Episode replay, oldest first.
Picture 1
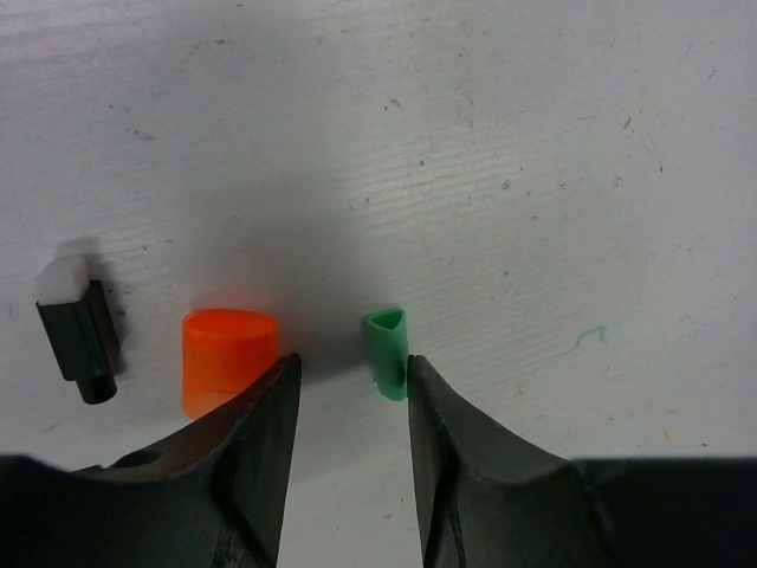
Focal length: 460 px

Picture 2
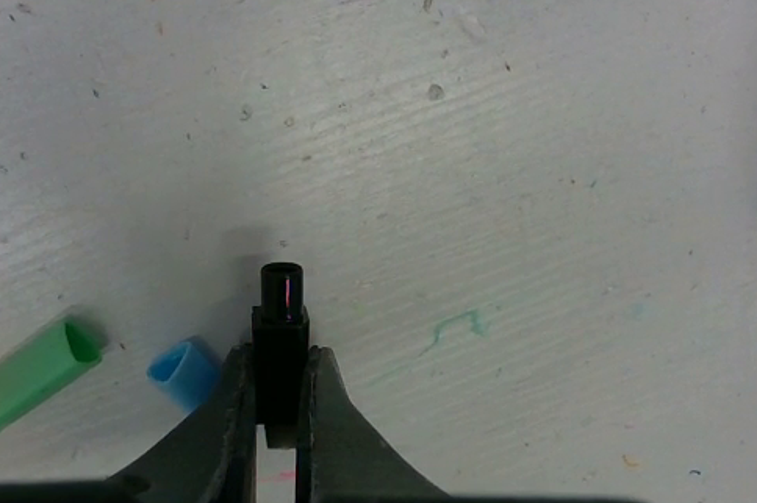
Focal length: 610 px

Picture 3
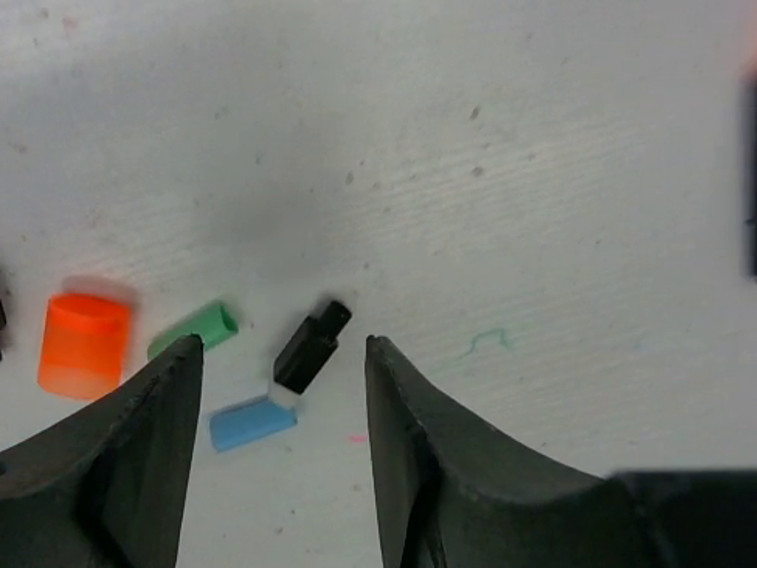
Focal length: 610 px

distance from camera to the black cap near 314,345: 20 centimetres
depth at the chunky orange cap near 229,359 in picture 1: 13 centimetres
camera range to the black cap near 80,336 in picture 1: 12 centimetres
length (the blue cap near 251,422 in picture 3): 3 centimetres
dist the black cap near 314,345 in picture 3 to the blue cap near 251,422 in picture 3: 4 centimetres
